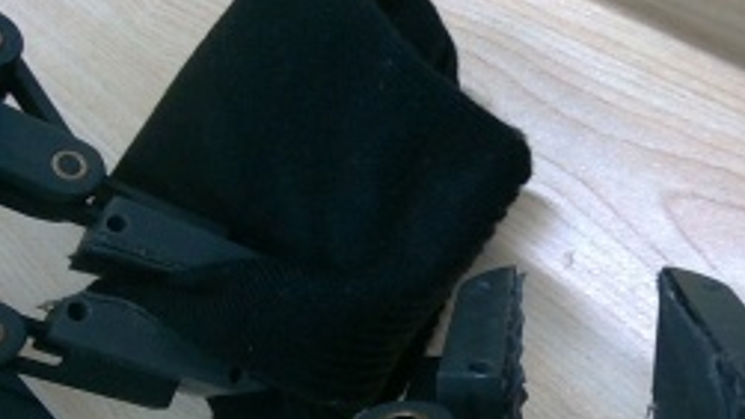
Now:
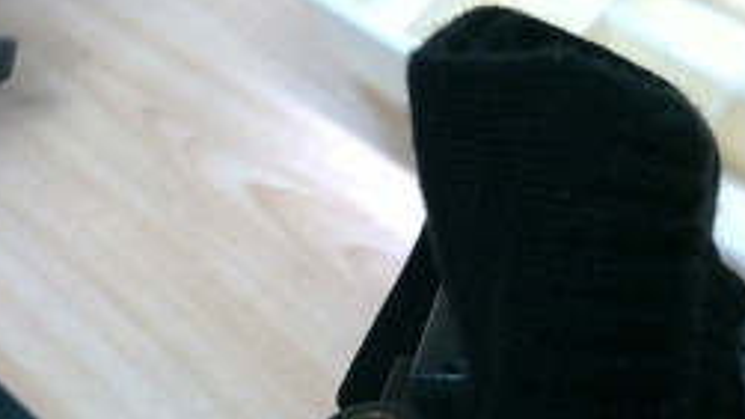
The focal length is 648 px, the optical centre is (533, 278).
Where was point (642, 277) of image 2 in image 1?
moved
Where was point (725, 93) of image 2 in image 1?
out of view
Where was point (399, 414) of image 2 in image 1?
on the gripper
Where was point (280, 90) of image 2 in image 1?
out of view
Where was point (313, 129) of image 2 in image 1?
out of view
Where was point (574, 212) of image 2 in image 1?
moved
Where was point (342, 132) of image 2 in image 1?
out of view
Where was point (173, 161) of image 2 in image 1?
out of view
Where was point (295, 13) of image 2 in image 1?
out of view
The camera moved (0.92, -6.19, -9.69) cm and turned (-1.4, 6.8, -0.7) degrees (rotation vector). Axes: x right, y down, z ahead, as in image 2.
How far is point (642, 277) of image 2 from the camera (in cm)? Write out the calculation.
In image 1: it moved, so can't triangulate
Depth by eye ≈ 5.7 cm
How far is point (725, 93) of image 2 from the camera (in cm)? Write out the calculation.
In image 1: out of view, so can't triangulate
Depth by eye ≈ 22.9 cm
